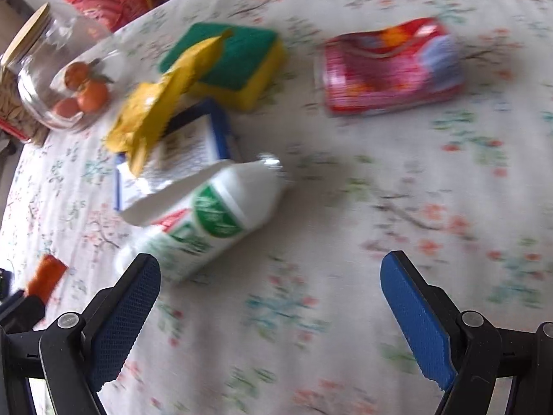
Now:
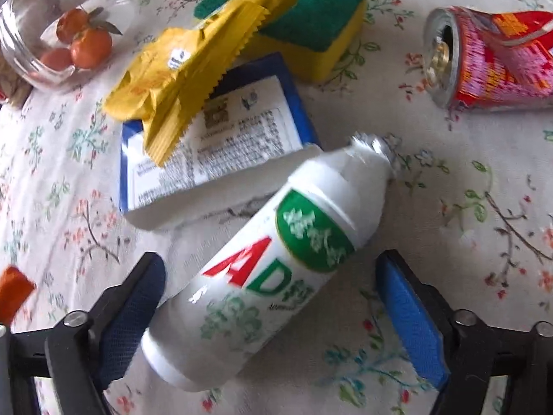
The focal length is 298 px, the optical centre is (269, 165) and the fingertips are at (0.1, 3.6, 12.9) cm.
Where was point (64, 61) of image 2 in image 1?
[73, 109]
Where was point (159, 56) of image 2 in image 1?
[139, 103]
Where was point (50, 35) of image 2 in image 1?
[59, 83]
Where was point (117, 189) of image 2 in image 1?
[115, 199]
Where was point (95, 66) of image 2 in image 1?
[98, 109]
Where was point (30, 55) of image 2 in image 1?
[45, 108]
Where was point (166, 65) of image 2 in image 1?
[143, 110]
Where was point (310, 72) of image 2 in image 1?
[238, 105]
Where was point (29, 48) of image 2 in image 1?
[44, 100]
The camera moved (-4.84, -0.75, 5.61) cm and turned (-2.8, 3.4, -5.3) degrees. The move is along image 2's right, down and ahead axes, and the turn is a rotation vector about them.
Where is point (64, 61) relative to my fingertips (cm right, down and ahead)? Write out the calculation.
Match in image 1: (73, 109)
Lens distortion: too large to triangulate
Estimated depth ≈ 18.6 cm
Right of the camera ≈ -16.4 cm
Down from the camera ≈ -8.3 cm
From the fingertips = (right, down, depth) - fingertips = (-16.4, -8.3, 18.6) - (0.1, 3.6, 12.9) = (-16.5, -11.9, 5.7) cm
Between the fingers? no
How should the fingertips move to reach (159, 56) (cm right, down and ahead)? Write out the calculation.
Match in image 1: (139, 103)
Lens distortion: too large to triangulate
Estimated depth ≈ 15.1 cm
Right of the camera ≈ -6.2 cm
Down from the camera ≈ -6.2 cm
From the fingertips = (right, down, depth) - fingertips = (-6.2, -6.2, 15.1) - (0.1, 3.6, 12.9) = (-6.3, -9.8, 2.2) cm
Between the fingers? no
